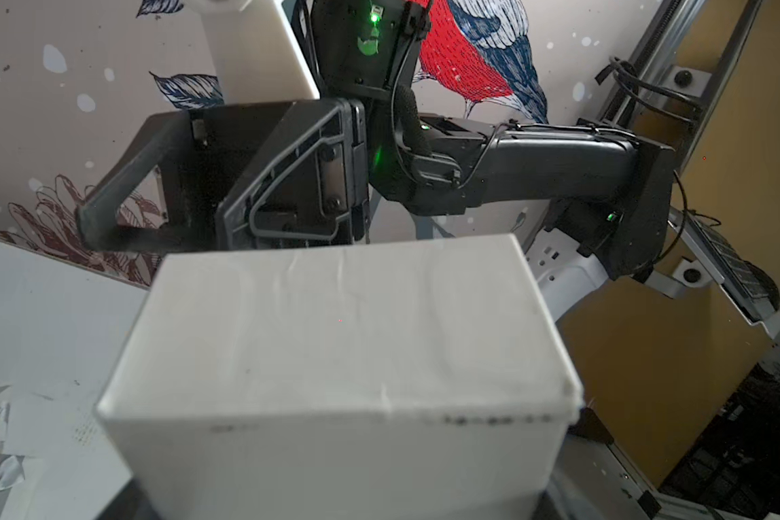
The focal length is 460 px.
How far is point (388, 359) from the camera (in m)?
0.07
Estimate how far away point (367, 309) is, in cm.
7.9
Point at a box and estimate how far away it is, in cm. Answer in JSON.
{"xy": [340, 404], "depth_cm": 6.7}
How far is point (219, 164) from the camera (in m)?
0.22
